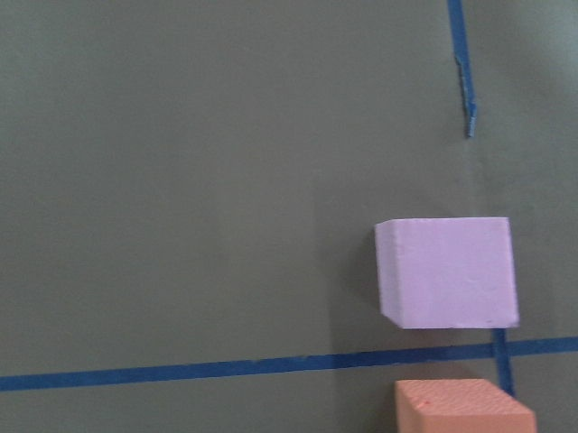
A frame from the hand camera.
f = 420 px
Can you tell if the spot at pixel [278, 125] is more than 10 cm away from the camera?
yes
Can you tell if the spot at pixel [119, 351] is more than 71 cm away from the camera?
no
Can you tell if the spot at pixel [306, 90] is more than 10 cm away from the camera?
yes
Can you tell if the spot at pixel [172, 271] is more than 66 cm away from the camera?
no
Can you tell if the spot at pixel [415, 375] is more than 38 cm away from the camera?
no
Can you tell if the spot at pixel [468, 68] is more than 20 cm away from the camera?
yes
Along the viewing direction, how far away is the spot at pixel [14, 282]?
It's 29.8 cm away.
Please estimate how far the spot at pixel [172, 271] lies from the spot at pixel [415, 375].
Looks like 18.2 cm.
